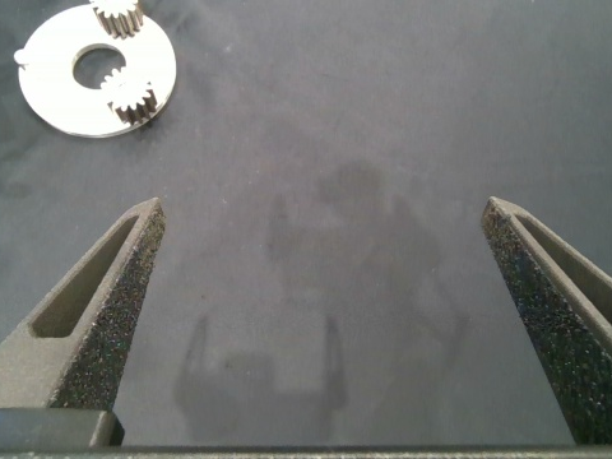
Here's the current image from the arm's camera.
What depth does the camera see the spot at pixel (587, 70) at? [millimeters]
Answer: 451 millimeters, roughly.
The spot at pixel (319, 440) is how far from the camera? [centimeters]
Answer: Roughly 32 centimeters.
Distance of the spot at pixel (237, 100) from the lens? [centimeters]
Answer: The depth is 39 centimeters.
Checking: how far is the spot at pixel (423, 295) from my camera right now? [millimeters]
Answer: Close to 361 millimeters.
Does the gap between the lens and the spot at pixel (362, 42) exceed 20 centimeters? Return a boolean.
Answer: True
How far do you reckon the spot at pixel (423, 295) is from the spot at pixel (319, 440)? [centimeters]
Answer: I'd say 15 centimeters.
